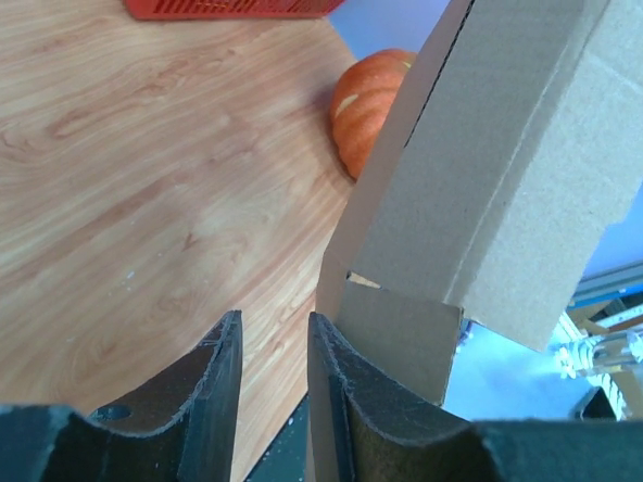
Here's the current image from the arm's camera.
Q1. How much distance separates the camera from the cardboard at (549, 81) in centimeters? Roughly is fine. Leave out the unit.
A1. 13

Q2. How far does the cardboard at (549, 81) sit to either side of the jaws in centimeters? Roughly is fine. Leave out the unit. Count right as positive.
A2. 7

